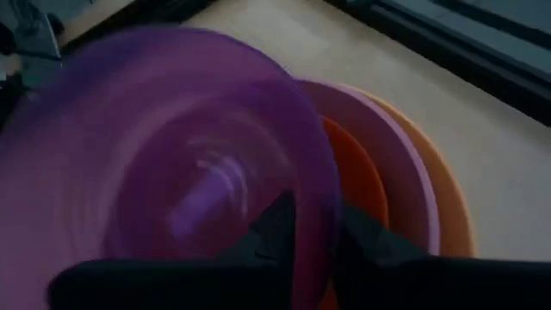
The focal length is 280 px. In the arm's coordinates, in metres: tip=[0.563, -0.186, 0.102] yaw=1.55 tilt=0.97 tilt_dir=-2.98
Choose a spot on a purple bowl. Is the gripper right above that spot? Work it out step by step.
Purple bowl: pixel (190, 173)
Spot straight below the gripper: (329, 261)
Offset right in the image ≈ -0.058 m
Offset up in the image ≈ 0.025 m
Image right, in the arm's axes = (cos(yaw), sin(yaw)) = (cos(1.55), sin(1.55)) = (0.021, 1.000)
Image up, in the arm's axes = (-sin(yaw), cos(yaw)) = (-1.000, 0.021)
Move = offset right × image right + offset up × image up = -0.058 × (0.021, 1.000) + 0.025 × (-1.000, 0.021) = (-0.026, -0.057) m
Target = tip + move = (0.563, -0.186) + (-0.026, -0.057) = (0.537, -0.243) m
Distance to move = √((-0.026)² + (-0.057)²) = 0.063 m
Lined up (within 0.02 m)? 0.063 ≥ 0.02, so no
